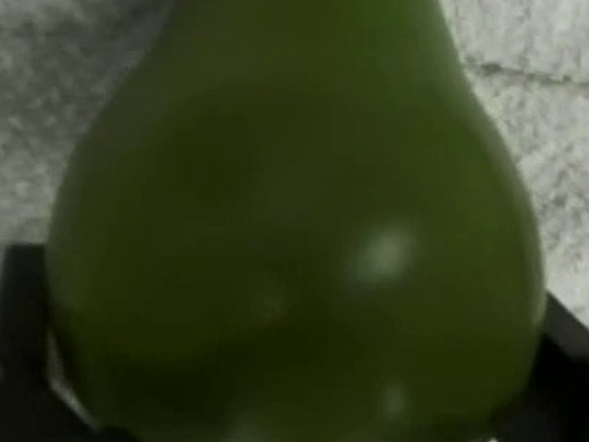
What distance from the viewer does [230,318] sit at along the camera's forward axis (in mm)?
123

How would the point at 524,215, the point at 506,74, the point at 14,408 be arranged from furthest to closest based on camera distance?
1. the point at 506,74
2. the point at 524,215
3. the point at 14,408

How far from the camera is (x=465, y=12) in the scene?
0.20m

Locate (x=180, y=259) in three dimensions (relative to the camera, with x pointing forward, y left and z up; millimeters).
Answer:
(125, 14, -5)

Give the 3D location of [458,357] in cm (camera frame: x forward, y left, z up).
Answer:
(13.0, -1.8, -1.6)

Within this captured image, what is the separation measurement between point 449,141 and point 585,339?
3.2cm

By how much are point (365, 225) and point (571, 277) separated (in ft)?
0.36

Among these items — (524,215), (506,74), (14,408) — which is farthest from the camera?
(506,74)

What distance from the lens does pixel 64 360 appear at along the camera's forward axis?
134 mm

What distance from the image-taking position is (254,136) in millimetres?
128

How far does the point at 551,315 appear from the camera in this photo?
0.491 ft

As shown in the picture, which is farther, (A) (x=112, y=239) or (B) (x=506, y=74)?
(B) (x=506, y=74)

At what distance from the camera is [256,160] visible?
0.414ft

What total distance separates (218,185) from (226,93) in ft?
0.04

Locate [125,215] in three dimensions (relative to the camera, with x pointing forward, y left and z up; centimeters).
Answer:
(12.8, 2.1, 0.1)

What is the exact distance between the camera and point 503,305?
0.13 m

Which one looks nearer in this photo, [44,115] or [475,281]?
[475,281]

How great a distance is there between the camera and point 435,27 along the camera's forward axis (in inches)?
5.77

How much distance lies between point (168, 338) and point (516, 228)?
0.04m

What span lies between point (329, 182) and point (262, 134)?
10mm

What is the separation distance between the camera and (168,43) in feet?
0.46

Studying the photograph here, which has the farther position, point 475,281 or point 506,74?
point 506,74
